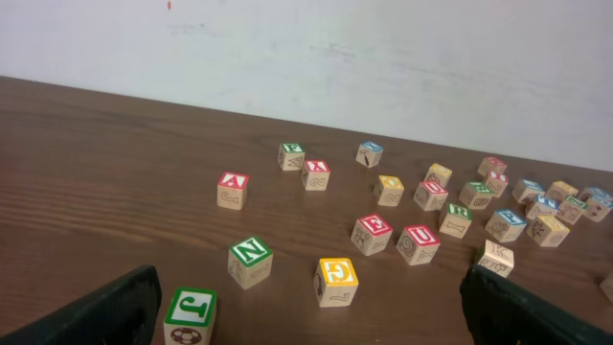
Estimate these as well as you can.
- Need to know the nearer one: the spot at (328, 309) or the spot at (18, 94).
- the spot at (328, 309)
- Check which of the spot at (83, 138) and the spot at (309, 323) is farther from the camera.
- the spot at (83, 138)
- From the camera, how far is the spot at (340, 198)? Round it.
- 42 cm
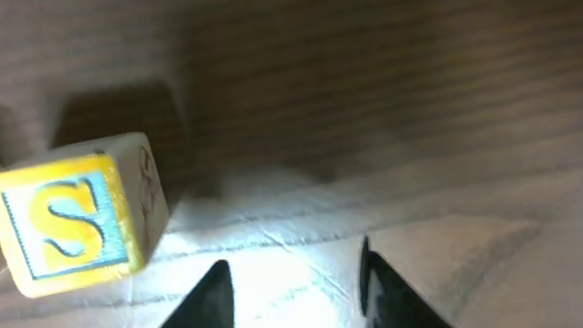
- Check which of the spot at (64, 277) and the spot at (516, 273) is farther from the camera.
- the spot at (516, 273)
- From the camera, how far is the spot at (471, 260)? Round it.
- 13 cm
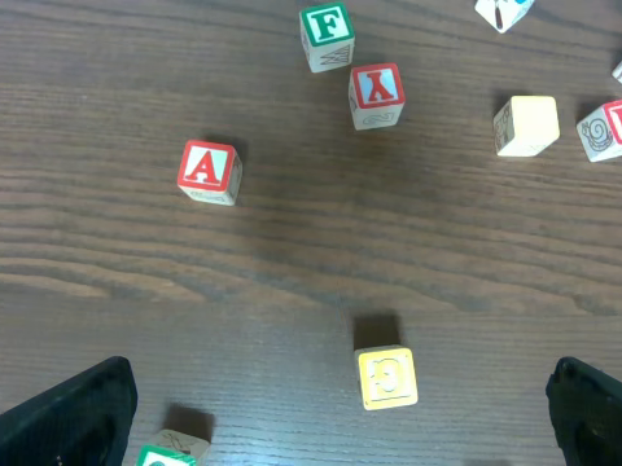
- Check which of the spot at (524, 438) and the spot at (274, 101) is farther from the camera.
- the spot at (274, 101)
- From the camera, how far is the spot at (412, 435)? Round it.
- 25 cm
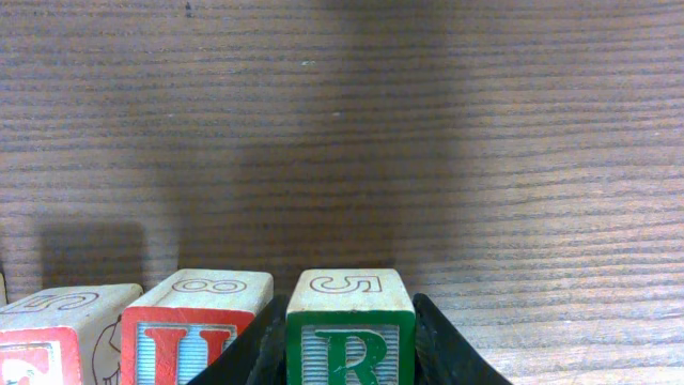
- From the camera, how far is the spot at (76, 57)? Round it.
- 10 cm
